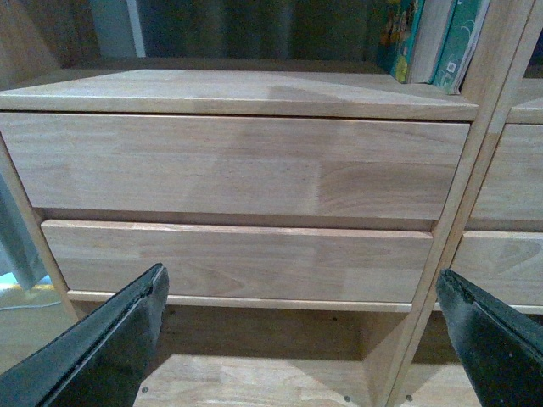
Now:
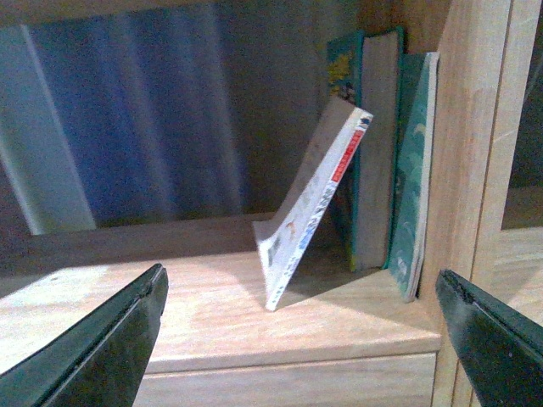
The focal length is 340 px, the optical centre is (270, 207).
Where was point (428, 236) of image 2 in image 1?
[484, 25]
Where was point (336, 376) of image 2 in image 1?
[388, 134]
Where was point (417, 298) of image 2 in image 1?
[460, 91]
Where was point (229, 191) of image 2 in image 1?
[280, 44]
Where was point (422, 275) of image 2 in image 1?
[468, 69]
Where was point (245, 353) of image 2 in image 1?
[323, 102]
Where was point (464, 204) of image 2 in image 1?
out of view
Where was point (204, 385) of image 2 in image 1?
[284, 130]
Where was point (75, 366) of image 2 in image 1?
on the gripper
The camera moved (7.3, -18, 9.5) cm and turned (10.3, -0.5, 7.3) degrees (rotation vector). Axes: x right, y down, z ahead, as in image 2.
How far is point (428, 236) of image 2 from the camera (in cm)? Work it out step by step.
Match in image 1: (484, 25)
Lens distortion: small
Without the rotation = (484, 25) rotated by (-10.3, 0.5, -7.3) degrees = (451, 73)
Parallax in y = 73 − 236 = -163 px
Pixels from centre = 73 − 207 = -134 px
Depth = (focal length × move down − pixels from centre × move ahead) / parallax = (340 × (-18) − (-134) × 9.5) / (-163) = (-6120 − (-1273)) / (-163) = -4847 / (-163) = 29.7 cm
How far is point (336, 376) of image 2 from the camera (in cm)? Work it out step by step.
Match in image 1: (388, 134)
Lens distortion: small
Without the rotation = (388, 134) rotated by (-10.3, 0.5, -7.3) degrees = (382, 182)
Parallax in y = 182 − 376 = -194 px
Pixels from centre = 182 − 207 = -25 px
Depth = (focal length × move down − pixels from centre × move ahead) / parallax = (340 × (-18) − (-25) × 9.5) / (-194) = (-6120 − (-237.5)) / (-194) = -5882.5 / (-194) = 30.3 cm
